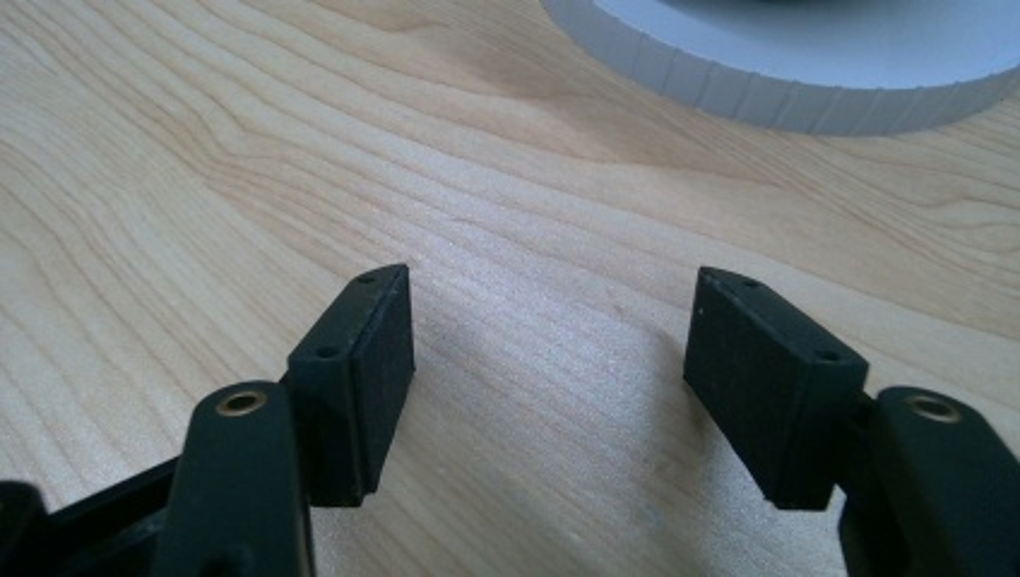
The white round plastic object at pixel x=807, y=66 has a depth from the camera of 13.3 centimeters.
